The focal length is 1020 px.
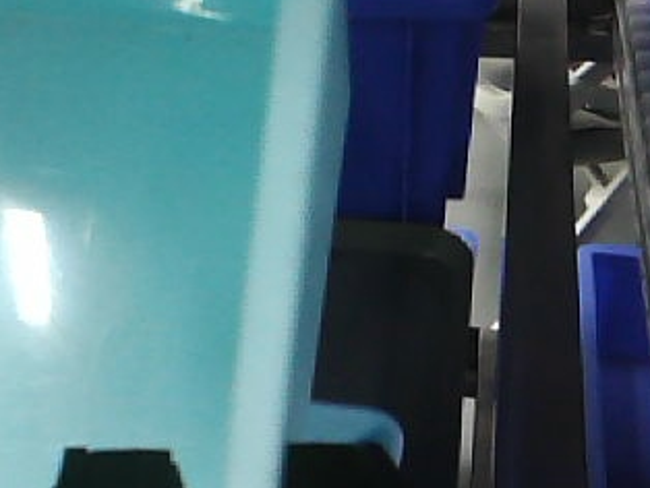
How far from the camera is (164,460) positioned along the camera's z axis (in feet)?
0.35

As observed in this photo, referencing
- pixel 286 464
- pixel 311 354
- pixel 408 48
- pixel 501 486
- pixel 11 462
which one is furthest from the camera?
pixel 408 48

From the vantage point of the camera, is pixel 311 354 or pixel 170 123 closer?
pixel 311 354

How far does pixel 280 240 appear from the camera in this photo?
0.11 metres

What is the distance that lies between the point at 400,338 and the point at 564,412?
97mm

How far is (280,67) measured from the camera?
0.11 m

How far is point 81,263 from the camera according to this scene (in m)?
0.22

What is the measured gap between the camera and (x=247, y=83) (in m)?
0.24

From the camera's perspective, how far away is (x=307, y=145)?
0.11 meters

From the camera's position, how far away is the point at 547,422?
1.677ft

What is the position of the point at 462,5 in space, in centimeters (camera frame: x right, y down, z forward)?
(7.4, -13.1, 57.2)

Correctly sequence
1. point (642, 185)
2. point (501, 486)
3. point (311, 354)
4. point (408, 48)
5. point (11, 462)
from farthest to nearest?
point (642, 185) > point (408, 48) > point (501, 486) > point (11, 462) > point (311, 354)

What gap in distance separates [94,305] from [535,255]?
0.42 metres

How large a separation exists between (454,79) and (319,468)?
0.52 meters

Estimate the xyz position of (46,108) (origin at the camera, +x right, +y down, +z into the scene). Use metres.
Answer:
(-0.062, -0.031, 0.226)

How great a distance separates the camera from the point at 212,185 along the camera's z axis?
0.23 m

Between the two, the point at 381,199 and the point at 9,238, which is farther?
the point at 381,199

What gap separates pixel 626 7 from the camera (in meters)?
0.92

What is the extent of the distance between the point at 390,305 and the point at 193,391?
400 mm

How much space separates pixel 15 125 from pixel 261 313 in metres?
0.14

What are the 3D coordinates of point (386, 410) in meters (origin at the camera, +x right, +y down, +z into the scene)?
(0.030, 0.083, 0.516)

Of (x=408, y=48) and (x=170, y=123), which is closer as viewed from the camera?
(x=170, y=123)
